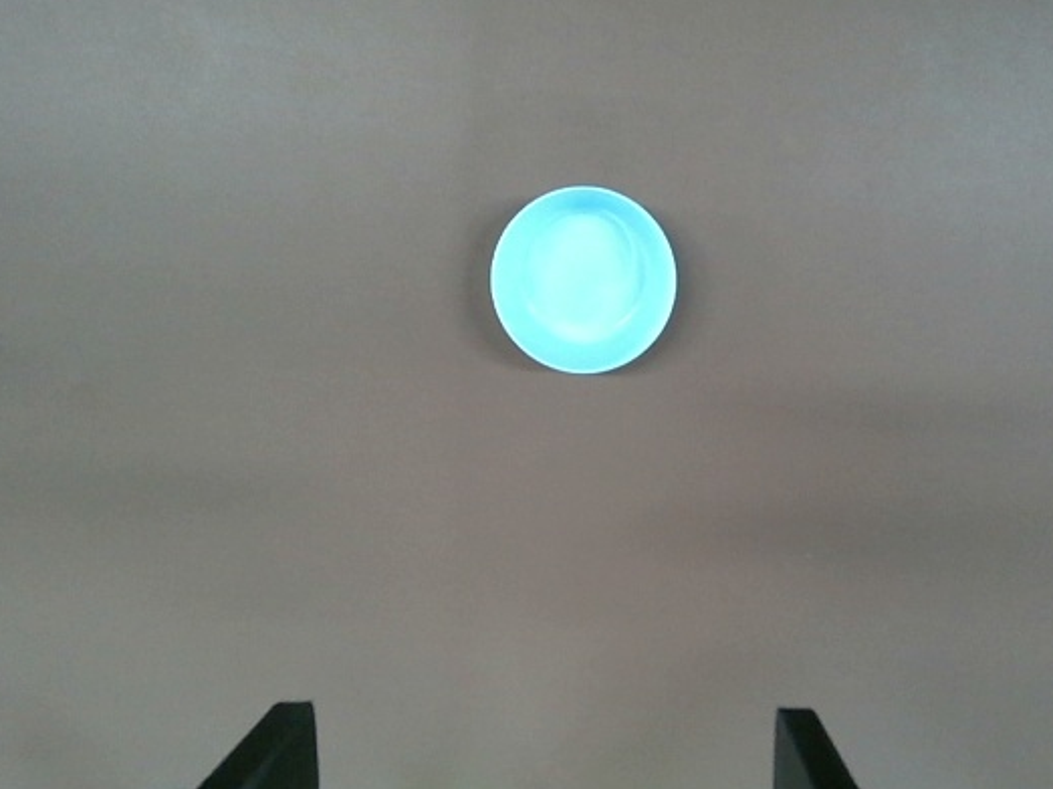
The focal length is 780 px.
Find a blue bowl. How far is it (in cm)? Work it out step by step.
Position in the image: (583, 265)
Edge pixels: (582, 186), (582, 372)
Size in pixels = 372 - 186 = 186 px
True size ~ 12.3 cm
Distance from the camera = focal length * true size / size in pixels = 780 * 12.3 / 186 = 51.6 cm
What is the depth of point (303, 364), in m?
0.56
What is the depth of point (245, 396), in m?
0.56
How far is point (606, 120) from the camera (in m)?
0.52
